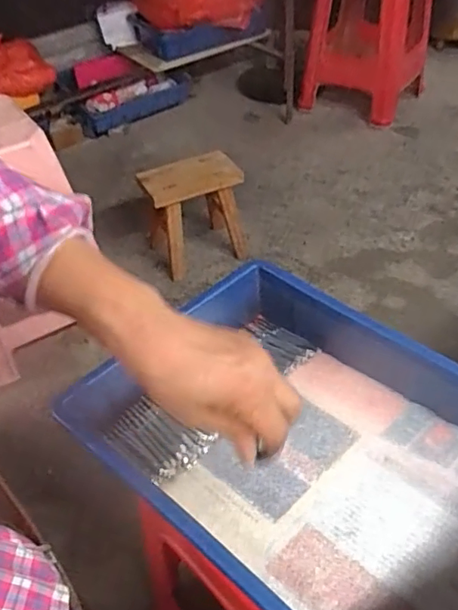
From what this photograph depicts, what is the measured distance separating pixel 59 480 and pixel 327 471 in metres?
0.686

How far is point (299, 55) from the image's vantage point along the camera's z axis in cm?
198.6

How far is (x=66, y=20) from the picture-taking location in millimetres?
1944

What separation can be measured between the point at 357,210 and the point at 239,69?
39.26 inches

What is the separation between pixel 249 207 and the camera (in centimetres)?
165.8

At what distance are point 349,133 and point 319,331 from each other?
1501 mm

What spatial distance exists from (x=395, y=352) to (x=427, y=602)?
23.1cm

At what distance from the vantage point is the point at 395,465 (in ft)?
1.568

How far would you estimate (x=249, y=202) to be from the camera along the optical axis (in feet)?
5.484

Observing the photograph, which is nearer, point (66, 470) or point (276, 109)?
point (66, 470)

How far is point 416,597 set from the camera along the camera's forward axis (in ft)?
1.273

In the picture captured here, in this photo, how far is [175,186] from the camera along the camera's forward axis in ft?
4.452

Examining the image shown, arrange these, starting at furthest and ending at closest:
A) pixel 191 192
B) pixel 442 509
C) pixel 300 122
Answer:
pixel 300 122 > pixel 191 192 > pixel 442 509

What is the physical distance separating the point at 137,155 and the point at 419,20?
99.1 cm

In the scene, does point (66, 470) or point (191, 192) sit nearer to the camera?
point (66, 470)

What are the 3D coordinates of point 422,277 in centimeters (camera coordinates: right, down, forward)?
(49.5, -5.5, 139.2)

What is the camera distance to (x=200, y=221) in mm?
1646

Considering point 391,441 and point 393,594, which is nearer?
point 393,594

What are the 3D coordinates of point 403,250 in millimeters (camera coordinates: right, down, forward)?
(463, -127, 1461)

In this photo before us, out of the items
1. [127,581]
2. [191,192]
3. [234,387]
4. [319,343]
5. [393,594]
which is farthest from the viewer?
[191,192]

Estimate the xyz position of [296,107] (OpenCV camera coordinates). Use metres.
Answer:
(0.238, -0.647, 2.028)

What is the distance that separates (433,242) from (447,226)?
84 mm

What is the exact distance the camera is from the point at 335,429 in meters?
0.514
